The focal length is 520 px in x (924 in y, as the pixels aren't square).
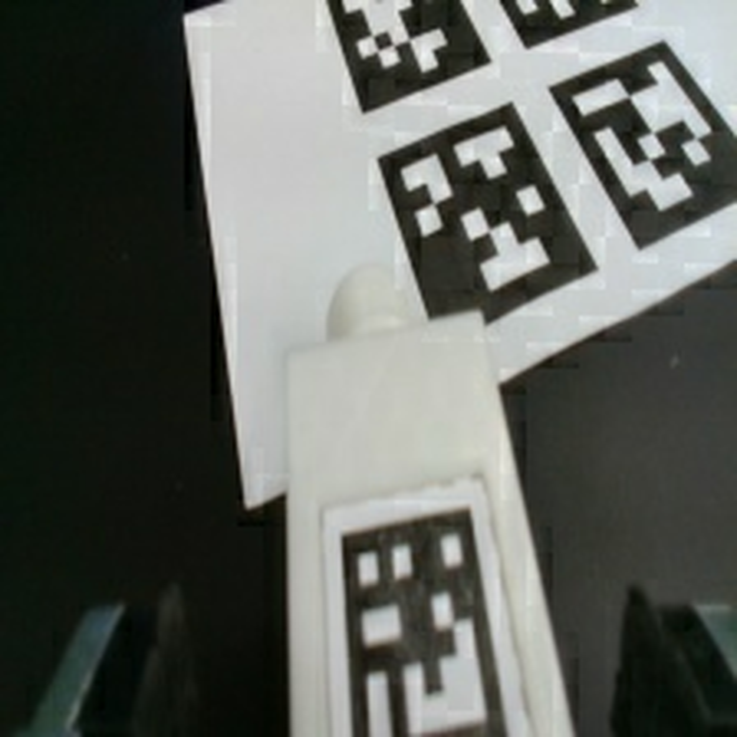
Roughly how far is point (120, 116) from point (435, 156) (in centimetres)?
10.5

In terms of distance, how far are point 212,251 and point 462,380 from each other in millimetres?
90

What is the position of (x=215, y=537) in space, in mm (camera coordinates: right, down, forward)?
(-35, 22, 115)

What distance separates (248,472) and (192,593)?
0.76 inches

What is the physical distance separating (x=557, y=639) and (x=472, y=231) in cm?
7.0

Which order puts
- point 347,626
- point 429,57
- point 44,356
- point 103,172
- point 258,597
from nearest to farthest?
1. point 347,626
2. point 258,597
3. point 44,356
4. point 103,172
5. point 429,57

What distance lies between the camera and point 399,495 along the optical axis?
7.9cm

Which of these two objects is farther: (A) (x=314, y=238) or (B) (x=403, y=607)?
(A) (x=314, y=238)

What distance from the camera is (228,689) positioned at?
10.2 cm

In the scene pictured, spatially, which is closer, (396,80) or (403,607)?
(403,607)

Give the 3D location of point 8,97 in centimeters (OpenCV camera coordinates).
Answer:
(-12.7, -5.2, 18.1)

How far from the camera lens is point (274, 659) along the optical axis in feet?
0.342

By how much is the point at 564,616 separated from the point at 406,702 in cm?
5.2

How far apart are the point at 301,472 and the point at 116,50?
0.155 m

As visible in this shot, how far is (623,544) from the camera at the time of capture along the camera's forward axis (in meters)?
0.113

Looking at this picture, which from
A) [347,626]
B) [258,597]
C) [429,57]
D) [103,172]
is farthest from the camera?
[429,57]

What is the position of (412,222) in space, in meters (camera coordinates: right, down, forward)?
(0.011, -0.023, 0.152)

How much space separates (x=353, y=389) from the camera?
8.5cm

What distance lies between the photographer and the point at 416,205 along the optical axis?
15.5cm

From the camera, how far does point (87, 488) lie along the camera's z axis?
0.120 metres

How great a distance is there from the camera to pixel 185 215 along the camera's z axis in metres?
0.155

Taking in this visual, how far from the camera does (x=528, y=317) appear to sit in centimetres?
13.8
